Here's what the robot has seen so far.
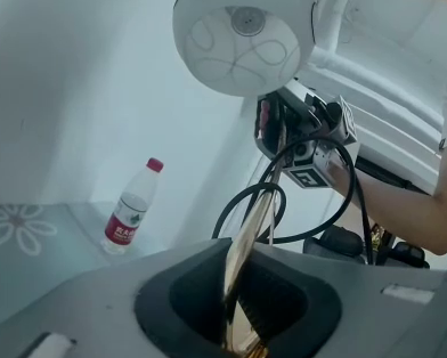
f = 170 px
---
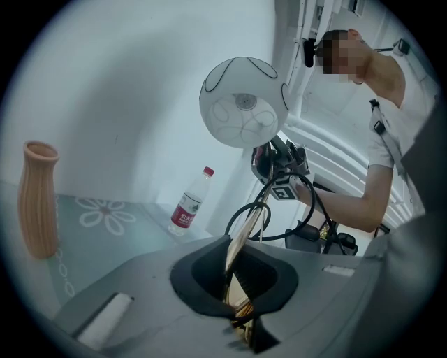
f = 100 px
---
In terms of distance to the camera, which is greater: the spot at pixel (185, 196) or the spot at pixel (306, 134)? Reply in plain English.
Seen from the camera, of the spot at pixel (185, 196) and the spot at pixel (306, 134) the further one is the spot at pixel (306, 134).

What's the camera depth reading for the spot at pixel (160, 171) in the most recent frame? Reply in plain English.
The distance from the camera to the spot at pixel (160, 171) in the most recent frame is 356 mm.

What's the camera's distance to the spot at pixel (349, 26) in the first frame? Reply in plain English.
The range from the camera to the spot at pixel (349, 26) in the first frame is 1164 mm.

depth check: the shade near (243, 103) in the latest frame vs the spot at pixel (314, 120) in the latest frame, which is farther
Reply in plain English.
Between the shade near (243, 103) in the latest frame and the spot at pixel (314, 120) in the latest frame, the more distant from the lens is the spot at pixel (314, 120) in the latest frame.

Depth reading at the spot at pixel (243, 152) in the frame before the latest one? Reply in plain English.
The z-distance from the camera to the spot at pixel (243, 152) in the frame before the latest one is 1406 mm.

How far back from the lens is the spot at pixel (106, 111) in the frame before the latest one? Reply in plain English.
The camera is separated from the spot at pixel (106, 111) in the frame before the latest one by 336 mm.

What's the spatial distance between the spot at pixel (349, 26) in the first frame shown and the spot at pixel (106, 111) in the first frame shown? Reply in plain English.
distance from the spot at pixel (349, 26) in the first frame shown to the spot at pixel (106, 111) in the first frame shown is roughly 2380 mm

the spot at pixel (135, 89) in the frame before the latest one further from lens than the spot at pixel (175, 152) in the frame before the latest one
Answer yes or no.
no

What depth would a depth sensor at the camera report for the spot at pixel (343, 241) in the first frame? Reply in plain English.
The z-distance from the camera to the spot at pixel (343, 241) in the first frame is 994 mm.

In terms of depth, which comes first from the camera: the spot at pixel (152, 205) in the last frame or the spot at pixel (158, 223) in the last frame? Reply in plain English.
Between the spot at pixel (158, 223) in the last frame and the spot at pixel (152, 205) in the last frame, the nearer to the camera turns out to be the spot at pixel (158, 223) in the last frame.

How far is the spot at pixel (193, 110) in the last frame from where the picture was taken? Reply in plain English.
Seen from the camera, the spot at pixel (193, 110) in the last frame lies at a depth of 365 mm.

